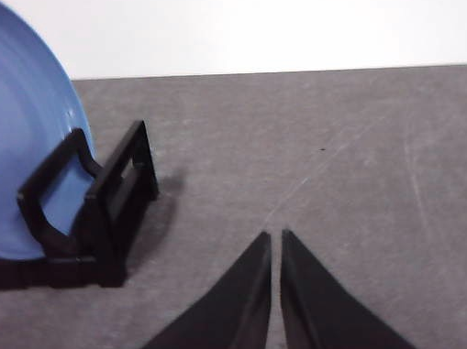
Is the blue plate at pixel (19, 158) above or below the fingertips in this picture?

In the picture, the blue plate at pixel (19, 158) is above the fingertips.

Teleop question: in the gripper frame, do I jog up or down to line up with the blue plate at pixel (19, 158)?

In the gripper's frame, the vertical direction toward the blue plate at pixel (19, 158) is down.

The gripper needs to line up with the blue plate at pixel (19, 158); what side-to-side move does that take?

Roughly 20.3 centimetres left for the blue plate at pixel (19, 158).

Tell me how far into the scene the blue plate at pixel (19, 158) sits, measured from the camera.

It's roughly 33.1 centimetres from the lens.

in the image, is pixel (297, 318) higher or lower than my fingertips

In the image, pixel (297, 318) appears lower than the fingertips.

